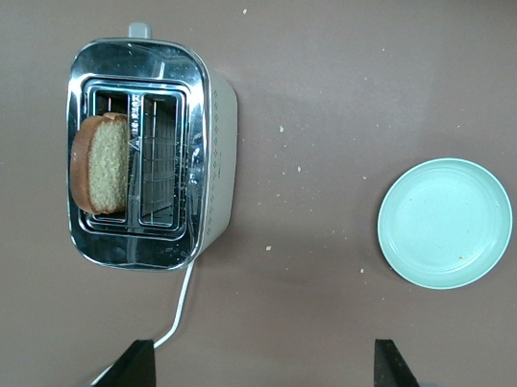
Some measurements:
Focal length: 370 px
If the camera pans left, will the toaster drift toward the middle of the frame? yes
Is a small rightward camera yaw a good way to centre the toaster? no
